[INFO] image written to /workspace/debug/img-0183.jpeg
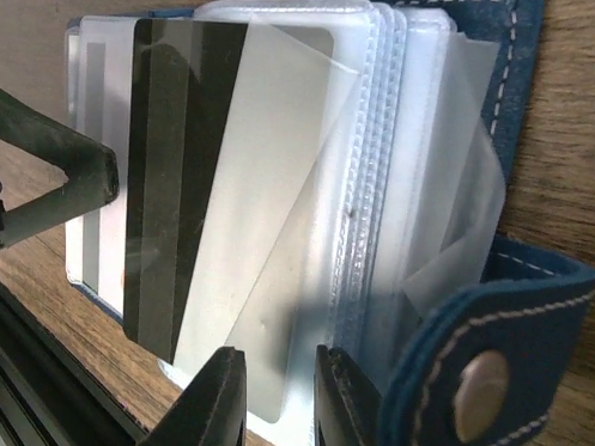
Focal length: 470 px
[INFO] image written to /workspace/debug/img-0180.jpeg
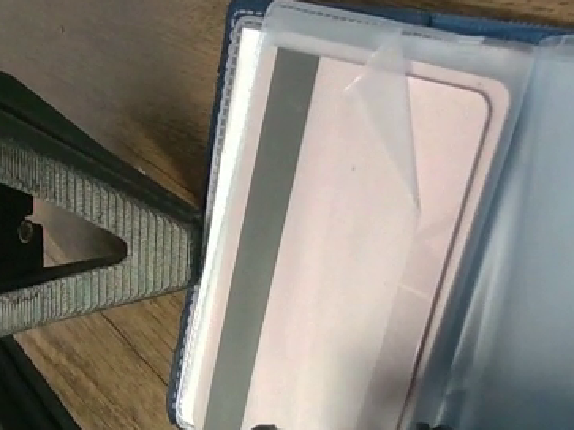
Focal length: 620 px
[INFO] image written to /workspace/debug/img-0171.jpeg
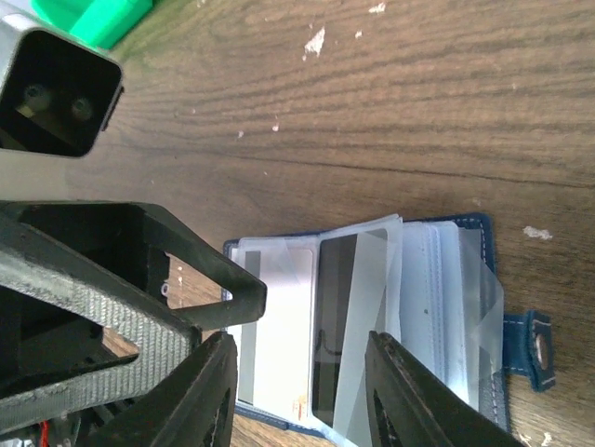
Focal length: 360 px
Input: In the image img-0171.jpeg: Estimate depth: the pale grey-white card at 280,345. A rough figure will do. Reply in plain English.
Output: The camera's distance to the pale grey-white card at 280,345 comes out to 19 cm.
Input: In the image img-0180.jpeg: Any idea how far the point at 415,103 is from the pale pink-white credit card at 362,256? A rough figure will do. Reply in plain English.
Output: distance from the point at 415,103 to the pale pink-white credit card at 362,256 is roughly 3 cm
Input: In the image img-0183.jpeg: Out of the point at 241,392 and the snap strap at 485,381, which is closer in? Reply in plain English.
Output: The point at 241,392 and the snap strap at 485,381 differ in depth, and the closer of them is the snap strap at 485,381.
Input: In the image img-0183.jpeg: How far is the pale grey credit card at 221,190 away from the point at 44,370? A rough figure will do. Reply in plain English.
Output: The 3D distance between the pale grey credit card at 221,190 and the point at 44,370 comes to 19 cm.
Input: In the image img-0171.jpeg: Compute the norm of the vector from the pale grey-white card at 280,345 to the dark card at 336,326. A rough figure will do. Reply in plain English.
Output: The segment joining the pale grey-white card at 280,345 and the dark card at 336,326 has a length of 4 cm.
